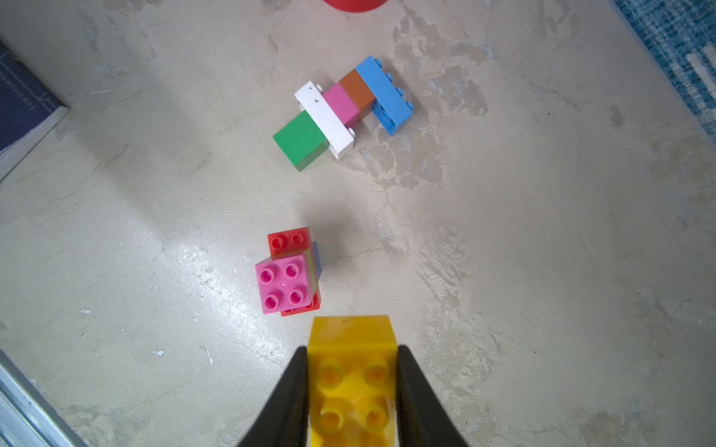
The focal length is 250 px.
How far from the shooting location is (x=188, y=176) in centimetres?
25.9

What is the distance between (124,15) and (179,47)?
0.060 m

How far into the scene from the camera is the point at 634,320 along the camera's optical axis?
0.292 meters

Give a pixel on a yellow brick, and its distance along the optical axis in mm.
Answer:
(351, 386), 82 mm

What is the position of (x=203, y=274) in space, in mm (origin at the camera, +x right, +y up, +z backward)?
(-156, -51, -261)

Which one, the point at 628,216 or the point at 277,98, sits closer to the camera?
the point at 277,98

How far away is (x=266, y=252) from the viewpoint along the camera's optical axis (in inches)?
10.43

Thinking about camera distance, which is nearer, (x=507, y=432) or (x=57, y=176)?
(x=57, y=176)

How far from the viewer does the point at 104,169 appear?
25.3 cm

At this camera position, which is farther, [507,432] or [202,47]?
[507,432]

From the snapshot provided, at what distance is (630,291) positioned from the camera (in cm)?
29.2

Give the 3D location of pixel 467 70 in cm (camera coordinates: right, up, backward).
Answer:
(12.4, 15.4, -27.6)

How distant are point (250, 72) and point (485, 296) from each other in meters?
0.337

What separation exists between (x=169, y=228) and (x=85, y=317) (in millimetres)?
118

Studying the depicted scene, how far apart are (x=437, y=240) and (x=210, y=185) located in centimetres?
24.6

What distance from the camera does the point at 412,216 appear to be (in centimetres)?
27.4

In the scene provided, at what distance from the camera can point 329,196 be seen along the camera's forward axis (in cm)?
26.8

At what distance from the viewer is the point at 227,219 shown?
0.262m
